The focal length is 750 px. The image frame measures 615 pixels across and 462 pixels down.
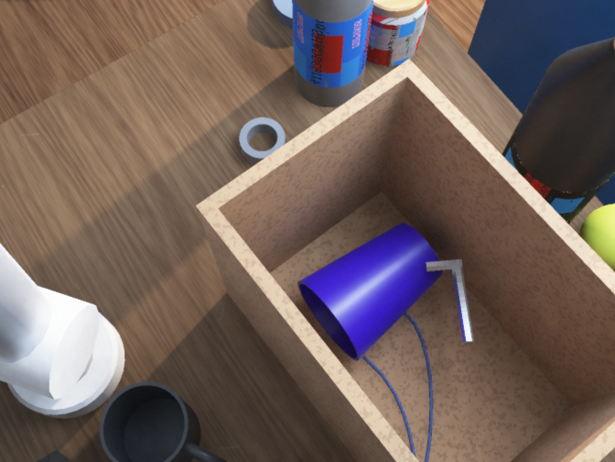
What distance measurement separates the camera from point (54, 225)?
76.6 cm

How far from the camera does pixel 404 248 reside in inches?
26.41

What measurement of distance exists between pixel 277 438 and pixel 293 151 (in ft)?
0.940

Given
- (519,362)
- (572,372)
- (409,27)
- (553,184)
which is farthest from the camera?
(409,27)

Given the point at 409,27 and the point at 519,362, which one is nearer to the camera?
the point at 519,362

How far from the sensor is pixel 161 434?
68.9 centimetres

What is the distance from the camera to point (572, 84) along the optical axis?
1.734 feet

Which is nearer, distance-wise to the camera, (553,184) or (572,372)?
(553,184)

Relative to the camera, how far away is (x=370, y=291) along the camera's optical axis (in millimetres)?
652

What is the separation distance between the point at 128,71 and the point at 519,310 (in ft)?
1.593

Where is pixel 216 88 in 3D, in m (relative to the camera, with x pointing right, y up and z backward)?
(-0.100, 0.156, -0.823)

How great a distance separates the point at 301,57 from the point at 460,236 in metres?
0.241

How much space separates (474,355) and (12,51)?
130.5 cm

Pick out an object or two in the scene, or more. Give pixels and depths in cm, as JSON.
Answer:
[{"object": "bottle", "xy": [590, 115], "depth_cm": 52.5}, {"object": "hex key", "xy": [459, 294], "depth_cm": 64.6}]

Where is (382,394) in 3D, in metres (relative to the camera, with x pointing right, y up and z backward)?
(0.070, -0.153, -0.703)

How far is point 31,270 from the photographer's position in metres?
0.749

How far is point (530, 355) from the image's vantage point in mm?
707

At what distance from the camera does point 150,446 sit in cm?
68.6
